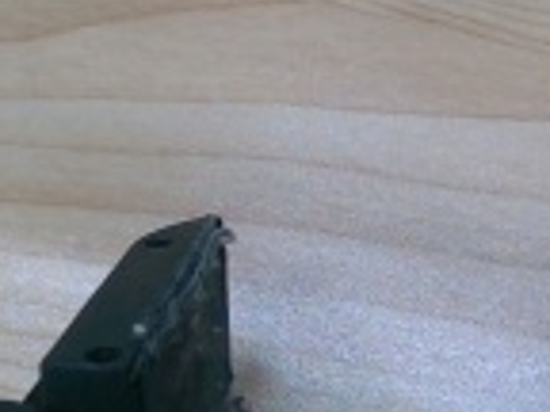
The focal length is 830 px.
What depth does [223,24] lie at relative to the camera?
14.1cm

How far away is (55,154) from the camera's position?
0.129 metres

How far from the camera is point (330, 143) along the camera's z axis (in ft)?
0.415

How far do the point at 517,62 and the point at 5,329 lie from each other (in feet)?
0.285

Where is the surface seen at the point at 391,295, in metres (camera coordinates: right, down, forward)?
(0.016, 0.012, 0.112)

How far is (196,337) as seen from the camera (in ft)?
0.241

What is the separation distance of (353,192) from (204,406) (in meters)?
0.052

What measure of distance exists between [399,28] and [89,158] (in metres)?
0.054

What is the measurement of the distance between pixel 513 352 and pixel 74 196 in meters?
0.067

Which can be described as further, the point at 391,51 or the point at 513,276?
the point at 391,51

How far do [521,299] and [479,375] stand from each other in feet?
0.042

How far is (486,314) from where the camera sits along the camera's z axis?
10.9 centimetres

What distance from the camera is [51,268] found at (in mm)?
119

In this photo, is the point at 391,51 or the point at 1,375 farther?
the point at 391,51

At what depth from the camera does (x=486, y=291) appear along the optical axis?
0.111 metres

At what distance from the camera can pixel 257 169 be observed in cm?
12.5

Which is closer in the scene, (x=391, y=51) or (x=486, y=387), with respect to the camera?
(x=486, y=387)

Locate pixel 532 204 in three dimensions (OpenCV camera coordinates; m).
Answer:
(0.038, 0.000, 0.118)

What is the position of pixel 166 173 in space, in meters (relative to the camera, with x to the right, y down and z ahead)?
(-0.016, -0.005, 0.126)

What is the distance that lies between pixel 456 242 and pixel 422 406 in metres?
0.025

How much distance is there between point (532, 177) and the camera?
0.394 ft
